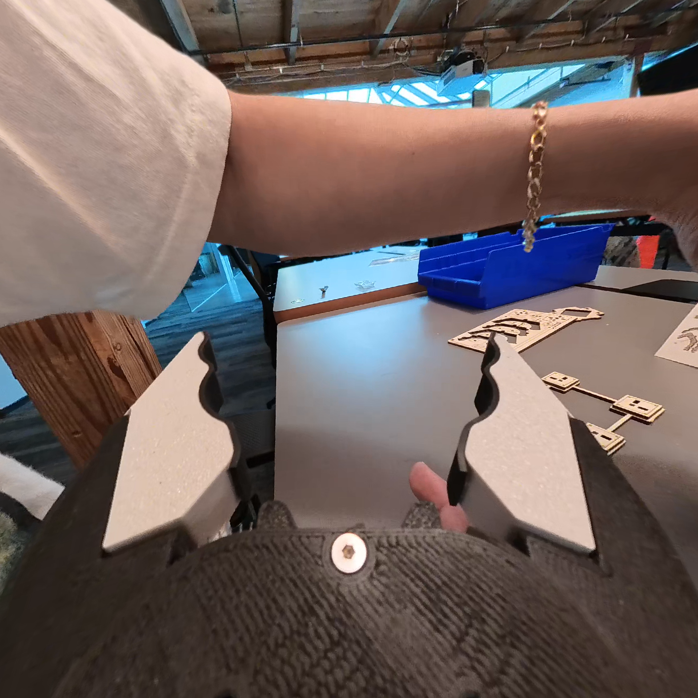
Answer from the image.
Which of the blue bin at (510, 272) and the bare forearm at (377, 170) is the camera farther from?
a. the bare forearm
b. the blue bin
b. the blue bin

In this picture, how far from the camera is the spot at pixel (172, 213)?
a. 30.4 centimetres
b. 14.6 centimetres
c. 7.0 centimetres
b. 14.6 centimetres

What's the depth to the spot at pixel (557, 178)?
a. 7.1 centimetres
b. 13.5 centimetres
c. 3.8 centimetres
b. 13.5 centimetres

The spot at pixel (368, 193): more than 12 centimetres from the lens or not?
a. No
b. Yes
b. Yes

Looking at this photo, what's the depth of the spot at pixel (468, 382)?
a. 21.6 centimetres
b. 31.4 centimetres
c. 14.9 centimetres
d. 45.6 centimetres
b. 31.4 centimetres

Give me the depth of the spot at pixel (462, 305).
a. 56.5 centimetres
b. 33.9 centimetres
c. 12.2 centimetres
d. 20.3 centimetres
a. 56.5 centimetres

